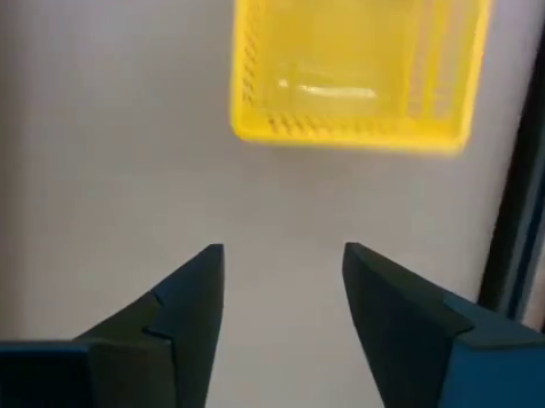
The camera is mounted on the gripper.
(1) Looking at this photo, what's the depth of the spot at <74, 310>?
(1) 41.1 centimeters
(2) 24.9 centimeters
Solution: 2
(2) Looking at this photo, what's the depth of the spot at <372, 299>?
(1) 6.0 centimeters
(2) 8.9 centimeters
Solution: 2
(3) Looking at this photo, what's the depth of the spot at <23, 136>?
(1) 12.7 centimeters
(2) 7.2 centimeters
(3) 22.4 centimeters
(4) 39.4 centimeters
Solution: 3
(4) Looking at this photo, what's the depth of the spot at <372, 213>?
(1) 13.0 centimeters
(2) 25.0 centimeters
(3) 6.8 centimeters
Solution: 2
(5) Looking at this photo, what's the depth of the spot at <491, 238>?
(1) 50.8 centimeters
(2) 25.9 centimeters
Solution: 2
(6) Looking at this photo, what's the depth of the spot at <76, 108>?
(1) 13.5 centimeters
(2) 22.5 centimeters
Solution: 2
